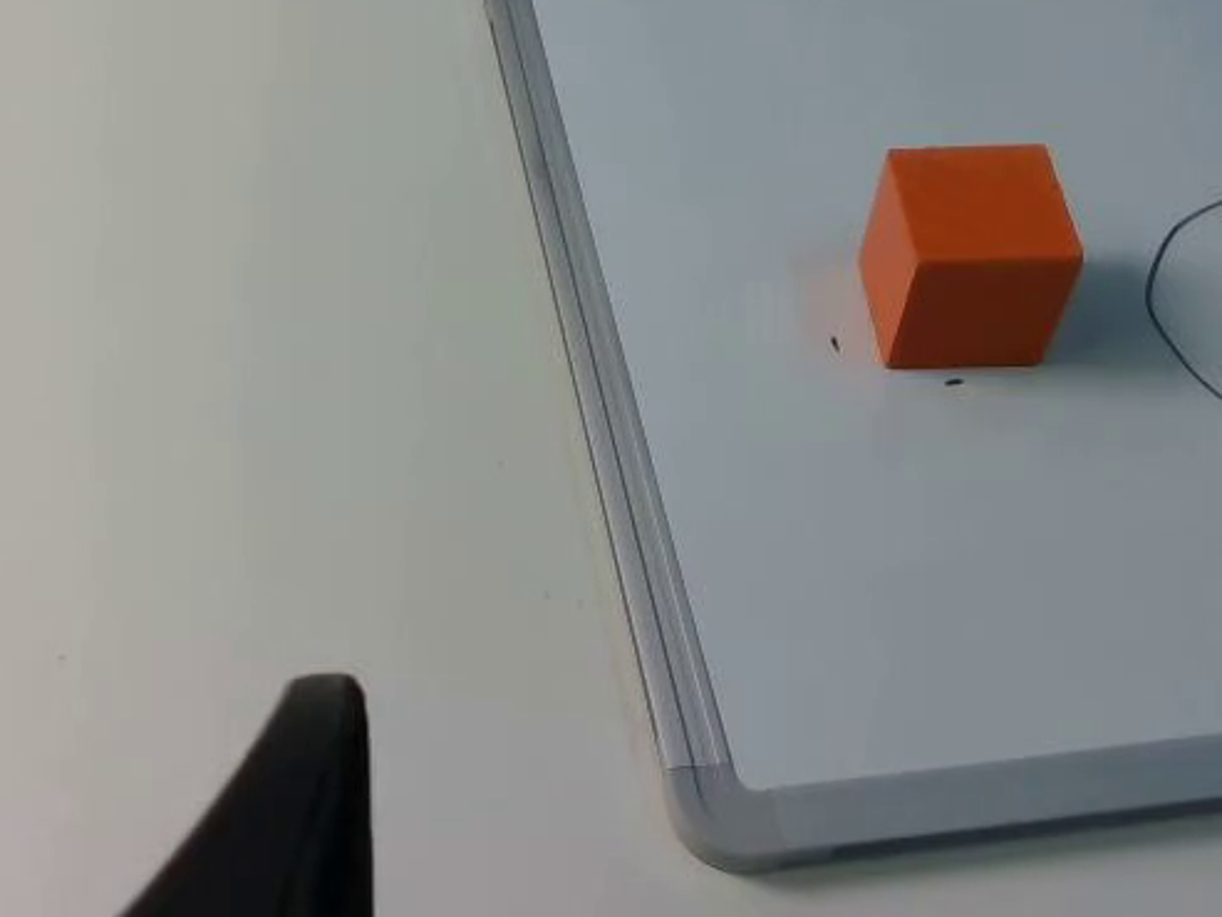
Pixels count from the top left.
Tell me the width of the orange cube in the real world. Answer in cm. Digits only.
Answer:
7
